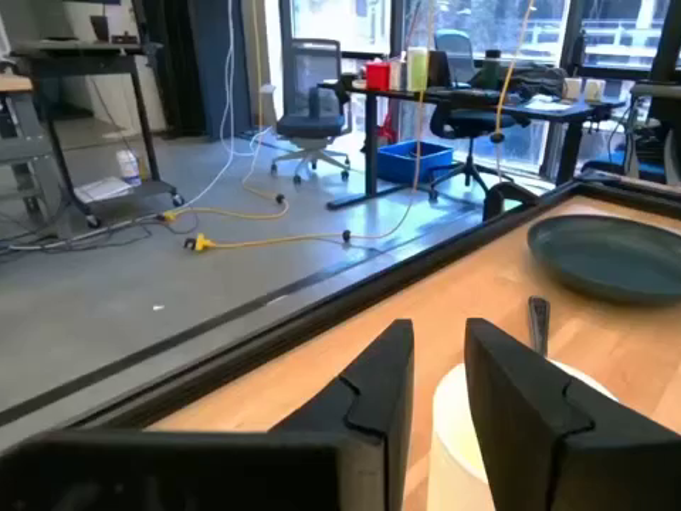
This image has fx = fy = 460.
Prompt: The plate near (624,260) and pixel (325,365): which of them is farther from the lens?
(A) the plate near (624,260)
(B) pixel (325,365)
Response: A

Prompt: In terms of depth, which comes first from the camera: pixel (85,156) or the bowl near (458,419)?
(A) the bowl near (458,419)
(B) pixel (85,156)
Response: A

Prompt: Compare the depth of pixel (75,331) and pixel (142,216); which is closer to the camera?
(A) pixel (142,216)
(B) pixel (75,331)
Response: B

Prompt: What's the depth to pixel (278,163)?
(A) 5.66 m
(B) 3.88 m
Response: B

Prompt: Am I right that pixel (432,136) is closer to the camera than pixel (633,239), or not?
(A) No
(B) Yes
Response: A

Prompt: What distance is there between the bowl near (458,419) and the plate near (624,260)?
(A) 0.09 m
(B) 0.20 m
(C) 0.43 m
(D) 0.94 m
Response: C

